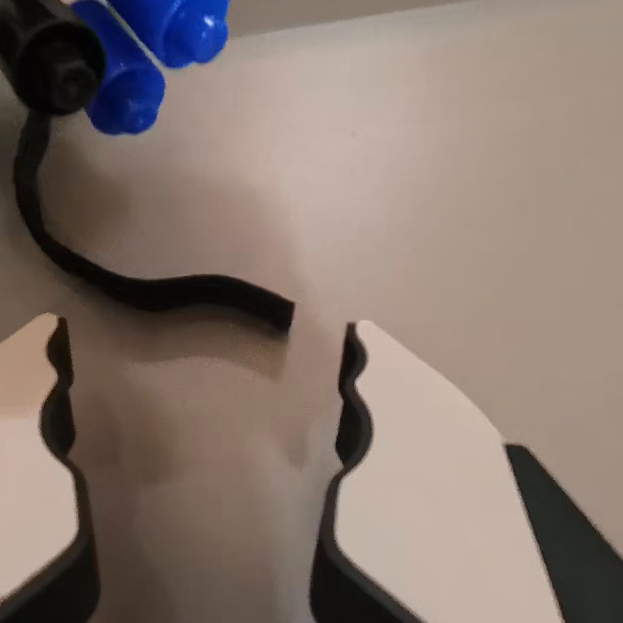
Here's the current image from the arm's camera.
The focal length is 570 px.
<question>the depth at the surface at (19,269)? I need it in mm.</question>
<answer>It's roughly 183 mm from the lens.</answer>
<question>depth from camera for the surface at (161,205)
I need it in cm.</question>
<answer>Its depth is about 19.8 cm.</answer>
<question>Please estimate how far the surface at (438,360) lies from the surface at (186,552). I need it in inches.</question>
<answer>approx 3.8 in</answer>
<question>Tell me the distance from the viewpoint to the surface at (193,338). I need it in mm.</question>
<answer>About 180 mm from the camera.</answer>
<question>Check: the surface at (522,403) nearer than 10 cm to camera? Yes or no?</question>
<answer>No</answer>
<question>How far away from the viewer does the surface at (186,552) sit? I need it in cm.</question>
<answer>Around 15.5 cm.</answer>
